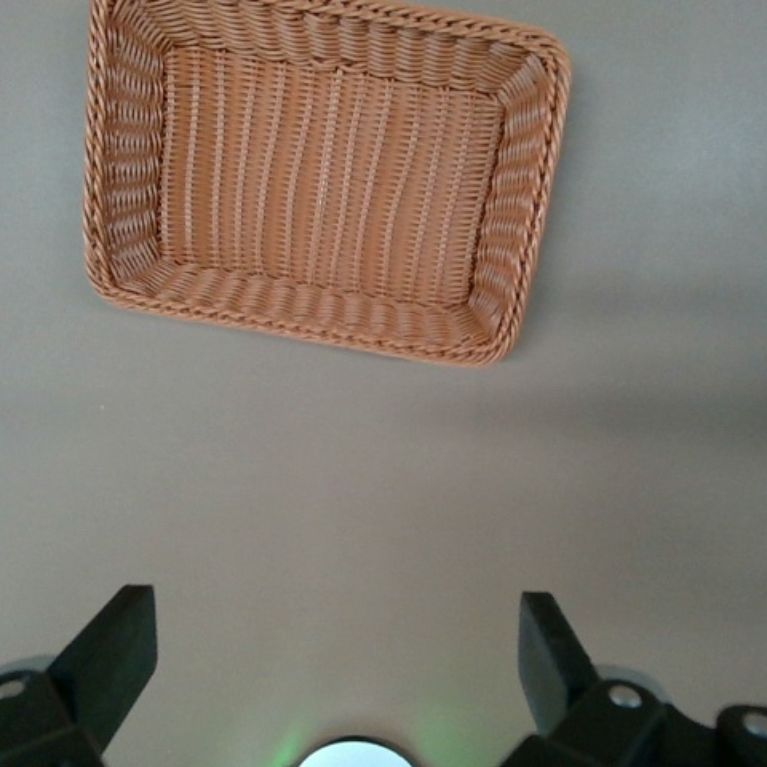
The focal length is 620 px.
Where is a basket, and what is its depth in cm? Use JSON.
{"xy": [325, 171], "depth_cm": 50.6}
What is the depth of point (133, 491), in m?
0.586
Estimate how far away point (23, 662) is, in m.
0.632
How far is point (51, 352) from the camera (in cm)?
55.5
